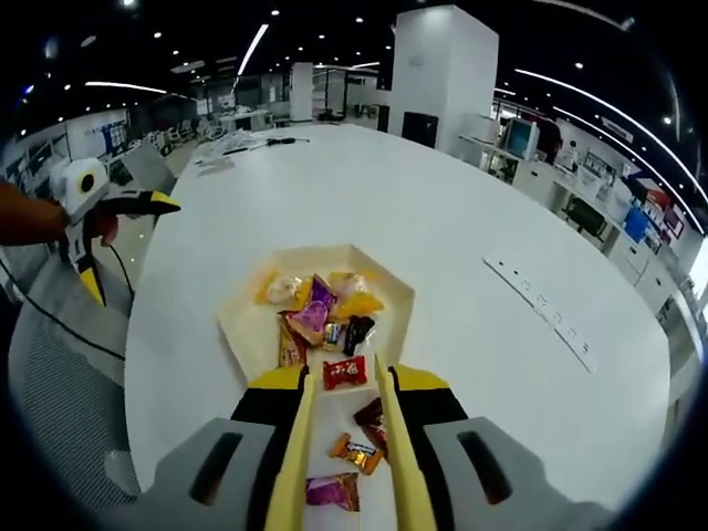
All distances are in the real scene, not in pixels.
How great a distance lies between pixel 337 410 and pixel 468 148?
10.824ft

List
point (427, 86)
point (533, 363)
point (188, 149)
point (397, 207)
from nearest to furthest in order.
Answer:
point (533, 363)
point (397, 207)
point (427, 86)
point (188, 149)

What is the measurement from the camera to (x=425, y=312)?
28.1 centimetres

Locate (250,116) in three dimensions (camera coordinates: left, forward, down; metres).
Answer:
(2.298, 4.191, -3.430)

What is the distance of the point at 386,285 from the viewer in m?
0.283

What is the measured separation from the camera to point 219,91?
4.211m

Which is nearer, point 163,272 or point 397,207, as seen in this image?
point 163,272

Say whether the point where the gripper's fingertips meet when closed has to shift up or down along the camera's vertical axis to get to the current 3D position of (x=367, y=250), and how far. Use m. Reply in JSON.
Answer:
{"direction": "up", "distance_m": 0.081}

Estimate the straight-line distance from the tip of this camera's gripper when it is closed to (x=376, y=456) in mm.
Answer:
106

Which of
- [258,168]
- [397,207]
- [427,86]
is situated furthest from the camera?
[427,86]

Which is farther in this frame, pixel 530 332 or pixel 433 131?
pixel 433 131

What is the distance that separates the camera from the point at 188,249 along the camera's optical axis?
1.154 ft

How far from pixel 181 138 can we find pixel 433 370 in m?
7.400

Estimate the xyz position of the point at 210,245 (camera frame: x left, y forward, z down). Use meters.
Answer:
(0.250, 0.364, -0.038)

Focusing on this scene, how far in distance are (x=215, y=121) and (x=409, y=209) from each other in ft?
21.928

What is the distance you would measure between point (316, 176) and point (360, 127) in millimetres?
1150

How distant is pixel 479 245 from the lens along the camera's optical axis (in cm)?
40.7

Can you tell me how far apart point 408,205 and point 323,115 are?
6.386 metres

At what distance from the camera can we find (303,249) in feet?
1.021

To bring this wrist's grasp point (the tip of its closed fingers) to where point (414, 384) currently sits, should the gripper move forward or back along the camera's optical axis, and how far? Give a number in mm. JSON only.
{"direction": "back", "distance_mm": 43}

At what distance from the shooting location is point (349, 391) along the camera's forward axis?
0.176 m

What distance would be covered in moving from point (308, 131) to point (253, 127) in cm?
439.7

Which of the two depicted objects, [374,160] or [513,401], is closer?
[513,401]

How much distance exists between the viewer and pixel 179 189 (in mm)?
580

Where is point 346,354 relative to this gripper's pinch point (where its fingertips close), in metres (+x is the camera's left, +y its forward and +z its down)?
(0.016, 0.094, 0.032)

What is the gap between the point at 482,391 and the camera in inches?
7.77

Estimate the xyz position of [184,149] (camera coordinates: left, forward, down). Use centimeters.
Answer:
(442.7, 445.7, -309.8)
